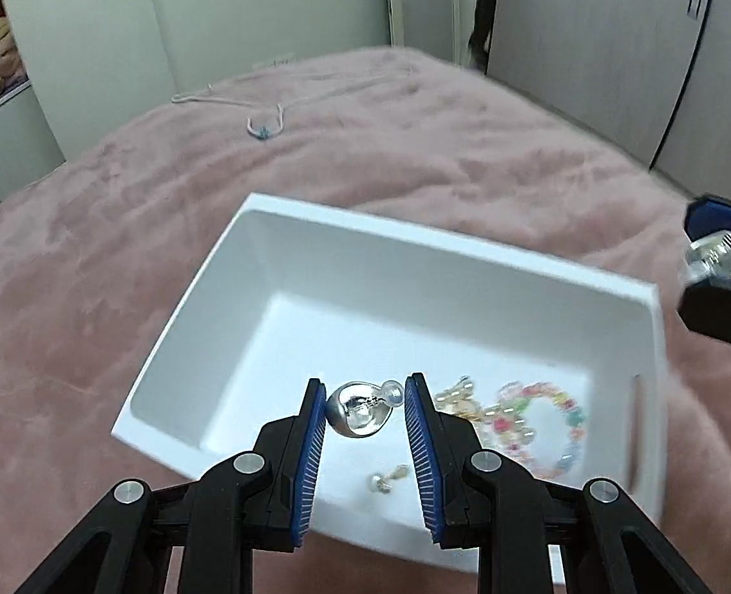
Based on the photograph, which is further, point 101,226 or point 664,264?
point 101,226

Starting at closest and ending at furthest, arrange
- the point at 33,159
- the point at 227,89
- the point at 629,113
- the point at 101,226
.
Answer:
the point at 101,226 < the point at 227,89 < the point at 33,159 < the point at 629,113

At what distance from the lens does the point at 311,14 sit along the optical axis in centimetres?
107.2

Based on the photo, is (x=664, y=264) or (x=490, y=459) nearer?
(x=490, y=459)

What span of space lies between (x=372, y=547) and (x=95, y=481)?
0.751 feet

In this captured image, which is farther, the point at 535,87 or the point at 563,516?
the point at 535,87

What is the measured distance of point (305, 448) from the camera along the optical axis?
8.7 centimetres

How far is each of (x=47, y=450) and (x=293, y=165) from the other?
379 millimetres

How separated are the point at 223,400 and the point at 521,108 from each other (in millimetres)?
524

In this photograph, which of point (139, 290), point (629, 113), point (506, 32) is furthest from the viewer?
point (506, 32)

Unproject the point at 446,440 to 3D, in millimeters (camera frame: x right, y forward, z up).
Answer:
(19, 90, -35)

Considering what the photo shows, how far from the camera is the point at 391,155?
427 mm

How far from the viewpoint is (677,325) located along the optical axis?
0.915 ft

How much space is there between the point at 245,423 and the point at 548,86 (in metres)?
1.750

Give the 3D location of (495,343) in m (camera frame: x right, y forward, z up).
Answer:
(0.101, 0.295, -0.036)

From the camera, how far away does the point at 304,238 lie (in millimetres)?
268

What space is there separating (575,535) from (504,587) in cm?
2.7

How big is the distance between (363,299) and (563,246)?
8.04 inches

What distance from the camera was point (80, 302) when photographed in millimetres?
321

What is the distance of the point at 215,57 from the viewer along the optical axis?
980mm

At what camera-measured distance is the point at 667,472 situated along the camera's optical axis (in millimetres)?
218

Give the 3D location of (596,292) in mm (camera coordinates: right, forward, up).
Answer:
(144, 218, 2)

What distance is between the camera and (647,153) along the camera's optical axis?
1203 millimetres
